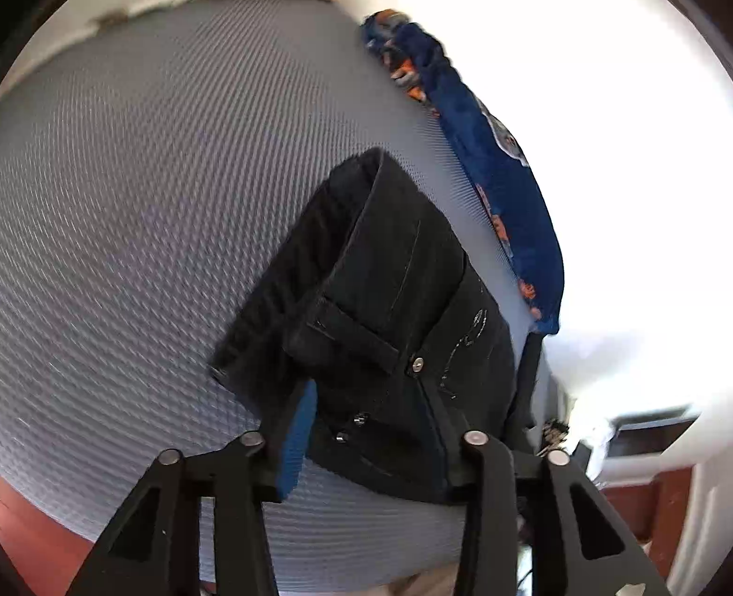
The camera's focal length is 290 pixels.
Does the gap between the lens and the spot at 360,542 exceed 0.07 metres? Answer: Yep
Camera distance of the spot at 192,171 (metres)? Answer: 0.117 metres
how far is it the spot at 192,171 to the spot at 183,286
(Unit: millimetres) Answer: 60 millimetres
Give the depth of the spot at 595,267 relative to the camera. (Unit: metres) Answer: 0.580 metres
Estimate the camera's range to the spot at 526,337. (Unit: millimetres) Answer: 589 millimetres
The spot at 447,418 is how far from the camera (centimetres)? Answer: 8.4 centimetres
